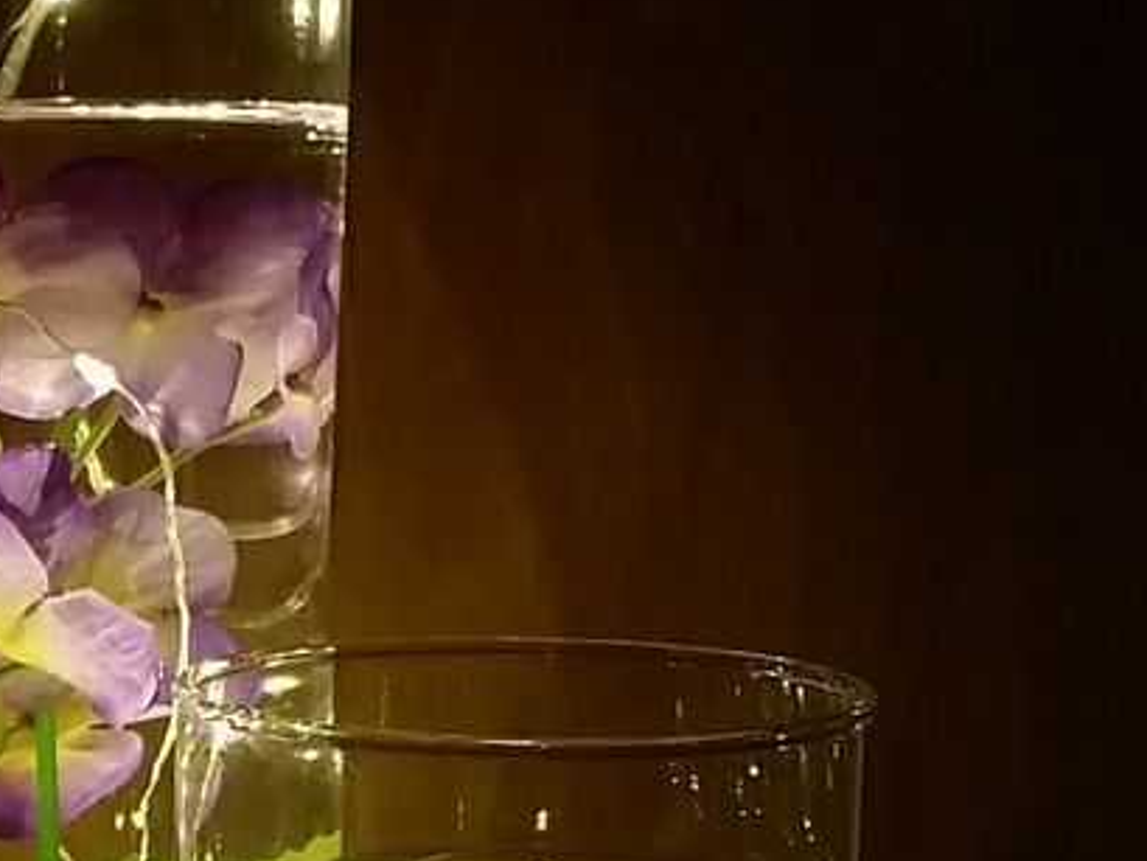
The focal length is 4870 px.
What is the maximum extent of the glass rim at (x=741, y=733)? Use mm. 91 millimeters
